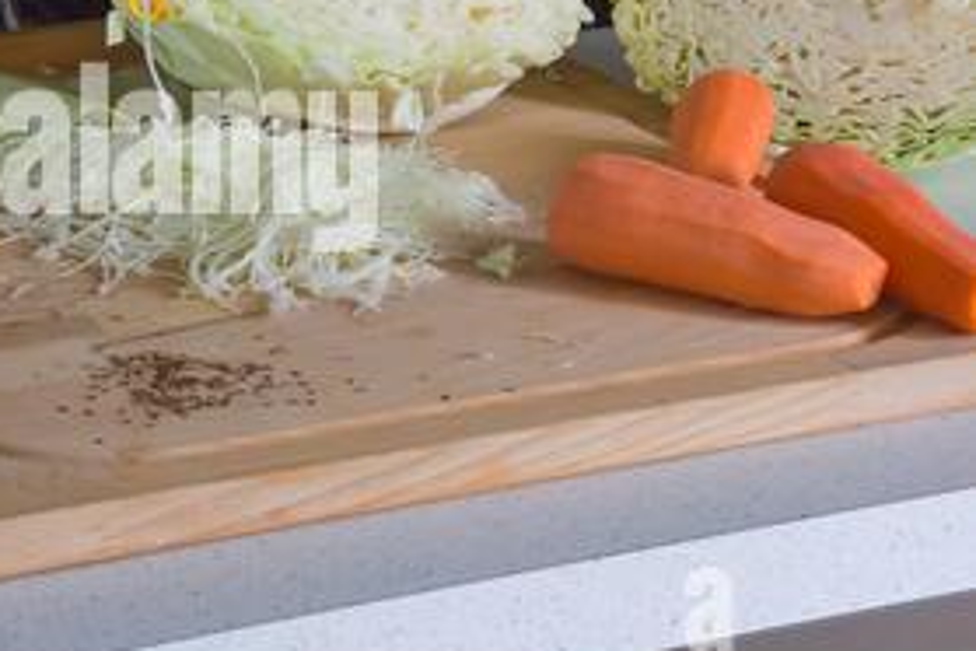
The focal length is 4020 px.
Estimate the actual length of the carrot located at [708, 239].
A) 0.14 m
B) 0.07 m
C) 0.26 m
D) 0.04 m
A
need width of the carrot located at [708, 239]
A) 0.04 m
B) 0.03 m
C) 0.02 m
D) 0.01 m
A
